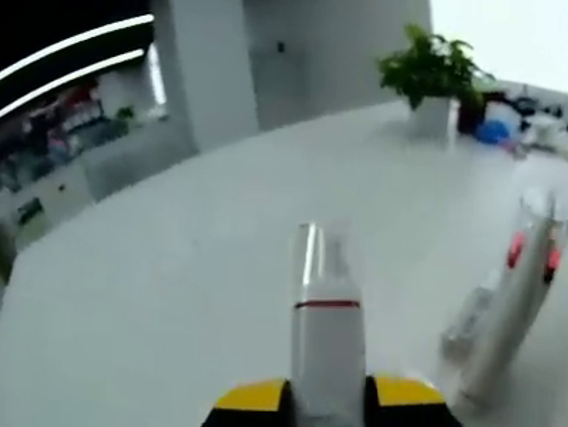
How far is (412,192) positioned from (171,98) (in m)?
2.588

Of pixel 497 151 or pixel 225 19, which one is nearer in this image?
pixel 497 151

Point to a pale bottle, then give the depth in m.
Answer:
(329, 392), 0.092 m

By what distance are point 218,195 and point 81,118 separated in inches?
169.89

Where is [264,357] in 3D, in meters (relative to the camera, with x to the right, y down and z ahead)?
(-0.022, 0.140, 0.273)

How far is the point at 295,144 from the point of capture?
3.137 feet

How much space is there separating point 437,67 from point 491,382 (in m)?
0.942

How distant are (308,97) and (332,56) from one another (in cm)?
52.2

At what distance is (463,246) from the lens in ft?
1.192

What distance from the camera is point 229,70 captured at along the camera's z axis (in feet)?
8.233

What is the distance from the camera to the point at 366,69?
231.0 centimetres

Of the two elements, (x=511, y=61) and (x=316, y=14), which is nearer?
(x=511, y=61)

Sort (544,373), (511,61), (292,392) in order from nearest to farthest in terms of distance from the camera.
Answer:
(292,392), (544,373), (511,61)

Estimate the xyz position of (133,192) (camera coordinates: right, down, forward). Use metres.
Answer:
(-0.467, -0.074, 0.854)

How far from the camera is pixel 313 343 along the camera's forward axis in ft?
0.338

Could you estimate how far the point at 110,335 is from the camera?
33.1cm

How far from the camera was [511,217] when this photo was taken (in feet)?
1.322

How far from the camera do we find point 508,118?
2.293 ft
